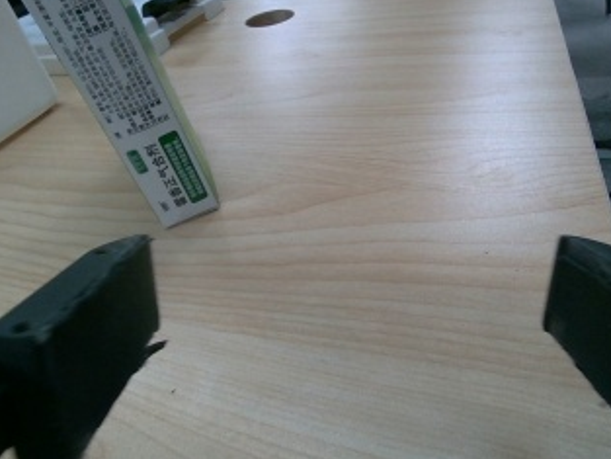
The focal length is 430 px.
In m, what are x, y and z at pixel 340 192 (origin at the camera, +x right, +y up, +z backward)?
(0.016, 0.017, -0.196)

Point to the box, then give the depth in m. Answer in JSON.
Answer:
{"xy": [122, 98], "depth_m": 0.158}

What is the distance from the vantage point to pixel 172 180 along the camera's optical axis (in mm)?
185

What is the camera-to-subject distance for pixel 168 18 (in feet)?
1.31

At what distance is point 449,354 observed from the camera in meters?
0.13

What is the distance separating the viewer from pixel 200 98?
0.30 metres

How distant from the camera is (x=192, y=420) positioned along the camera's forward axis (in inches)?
5.06

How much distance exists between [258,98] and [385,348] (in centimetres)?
20.6

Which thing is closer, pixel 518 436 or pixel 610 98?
pixel 518 436

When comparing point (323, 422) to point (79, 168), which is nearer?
point (323, 422)

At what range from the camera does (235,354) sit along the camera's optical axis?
0.14m

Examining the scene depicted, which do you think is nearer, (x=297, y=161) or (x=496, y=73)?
(x=297, y=161)

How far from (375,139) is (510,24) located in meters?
0.18

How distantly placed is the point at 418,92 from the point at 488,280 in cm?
14.8

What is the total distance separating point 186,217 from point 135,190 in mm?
49

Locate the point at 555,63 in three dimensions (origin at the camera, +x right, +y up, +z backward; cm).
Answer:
(15.2, 10.1, -25.3)

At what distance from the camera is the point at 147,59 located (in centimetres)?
15.4

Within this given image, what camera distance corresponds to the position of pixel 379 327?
140mm
